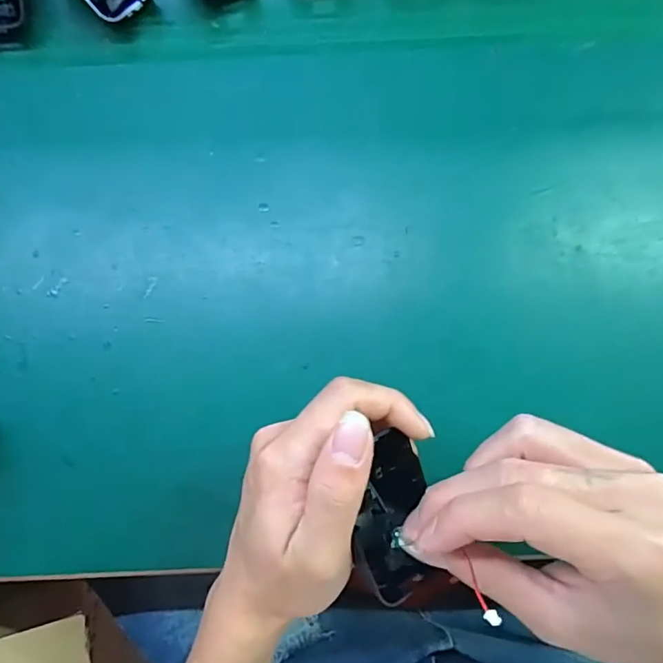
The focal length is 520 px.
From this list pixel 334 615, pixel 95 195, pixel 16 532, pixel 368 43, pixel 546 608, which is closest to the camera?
pixel 546 608

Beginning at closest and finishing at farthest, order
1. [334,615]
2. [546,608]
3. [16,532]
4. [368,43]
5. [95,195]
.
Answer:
[546,608] → [16,532] → [95,195] → [368,43] → [334,615]

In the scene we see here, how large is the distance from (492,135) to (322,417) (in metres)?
0.211

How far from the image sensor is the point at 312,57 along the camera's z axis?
13.30 inches

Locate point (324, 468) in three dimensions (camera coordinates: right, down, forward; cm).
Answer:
(-0.3, 5.4, 19.9)

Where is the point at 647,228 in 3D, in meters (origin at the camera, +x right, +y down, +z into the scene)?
(0.180, -0.057, 0.317)

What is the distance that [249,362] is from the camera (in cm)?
29.2

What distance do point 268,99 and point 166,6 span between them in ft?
0.309

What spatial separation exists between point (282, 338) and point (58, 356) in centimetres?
12.7

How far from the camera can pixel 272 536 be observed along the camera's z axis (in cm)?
20.4

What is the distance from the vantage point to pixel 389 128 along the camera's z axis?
12.75 inches

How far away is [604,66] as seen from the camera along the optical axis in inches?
13.06

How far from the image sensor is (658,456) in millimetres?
288

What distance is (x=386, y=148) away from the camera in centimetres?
32.2

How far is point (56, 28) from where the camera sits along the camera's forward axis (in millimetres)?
331

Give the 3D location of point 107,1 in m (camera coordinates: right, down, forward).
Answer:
(-0.138, -0.199, 0.328)

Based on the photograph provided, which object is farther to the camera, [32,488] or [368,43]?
[368,43]

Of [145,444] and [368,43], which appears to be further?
[368,43]

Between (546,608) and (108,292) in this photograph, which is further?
(108,292)

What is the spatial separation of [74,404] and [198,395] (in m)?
0.070

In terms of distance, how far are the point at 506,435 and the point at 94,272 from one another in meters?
0.238

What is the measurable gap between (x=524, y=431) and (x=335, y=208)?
170 millimetres

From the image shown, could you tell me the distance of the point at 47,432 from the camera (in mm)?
279
